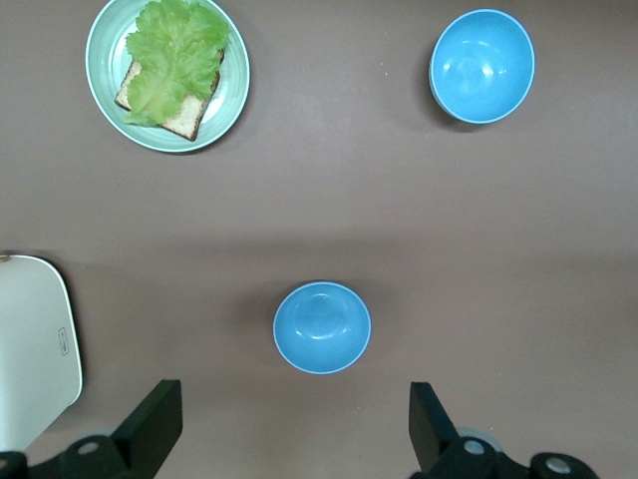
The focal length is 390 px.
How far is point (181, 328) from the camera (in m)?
0.578
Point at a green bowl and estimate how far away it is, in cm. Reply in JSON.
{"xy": [107, 55], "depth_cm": 48.7}
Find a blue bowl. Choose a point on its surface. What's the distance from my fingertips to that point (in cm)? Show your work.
Where the fingertips would meet: pixel (297, 390), depth ≈ 16.4 cm
Blue bowl: pixel (481, 64), depth ≈ 52.3 cm
Forward = object depth - fingertip depth = 52.3 - 16.4 = 35.9 cm
Right of the fingertips ≈ 22.9 cm
Down from the fingertips ≈ -30.7 cm
Straight-line distance = √(forward² + right² + down²) = √(35.9² + 22.9² + (-30.7)²) = 52.5 cm
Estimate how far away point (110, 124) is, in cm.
51.6
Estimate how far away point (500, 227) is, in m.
0.577
